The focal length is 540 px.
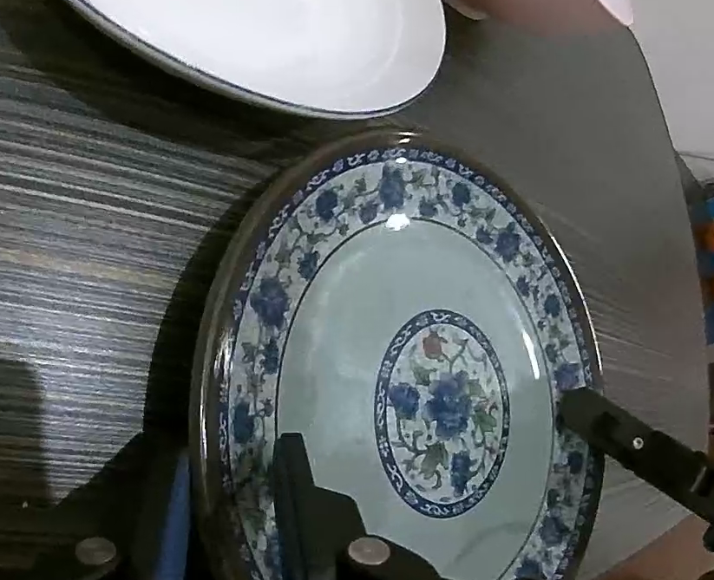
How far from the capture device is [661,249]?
0.38m

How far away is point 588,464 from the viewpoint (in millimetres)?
171

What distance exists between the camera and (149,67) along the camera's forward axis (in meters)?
0.13

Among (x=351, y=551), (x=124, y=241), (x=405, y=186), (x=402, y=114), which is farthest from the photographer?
(x=402, y=114)

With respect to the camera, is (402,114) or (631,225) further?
(631,225)

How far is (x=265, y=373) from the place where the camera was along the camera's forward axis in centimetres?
11.0

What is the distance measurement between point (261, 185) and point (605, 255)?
21.8cm

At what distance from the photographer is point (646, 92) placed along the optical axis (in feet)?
1.73

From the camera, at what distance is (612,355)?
0.850 feet

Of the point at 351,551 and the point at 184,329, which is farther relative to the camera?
the point at 184,329

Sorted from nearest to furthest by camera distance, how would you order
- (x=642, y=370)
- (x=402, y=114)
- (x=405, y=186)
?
(x=405, y=186) → (x=402, y=114) → (x=642, y=370)

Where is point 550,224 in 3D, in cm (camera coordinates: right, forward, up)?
(9.2, 23.9, 3.1)

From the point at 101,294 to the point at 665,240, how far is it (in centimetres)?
42.8

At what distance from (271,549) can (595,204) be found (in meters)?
0.27

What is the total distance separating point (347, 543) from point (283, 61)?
12.8cm

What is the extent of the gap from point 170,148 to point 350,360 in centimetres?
6.9

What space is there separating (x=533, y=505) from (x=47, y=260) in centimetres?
16.0

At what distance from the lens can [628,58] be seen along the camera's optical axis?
1.712ft

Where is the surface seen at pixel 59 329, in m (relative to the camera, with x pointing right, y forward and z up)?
(-0.060, 0.096, -0.008)

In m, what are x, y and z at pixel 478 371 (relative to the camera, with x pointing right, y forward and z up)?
(0.037, 0.158, -0.024)

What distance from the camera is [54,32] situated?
111 mm

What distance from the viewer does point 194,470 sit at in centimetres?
9.4

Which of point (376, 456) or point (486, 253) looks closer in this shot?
point (376, 456)
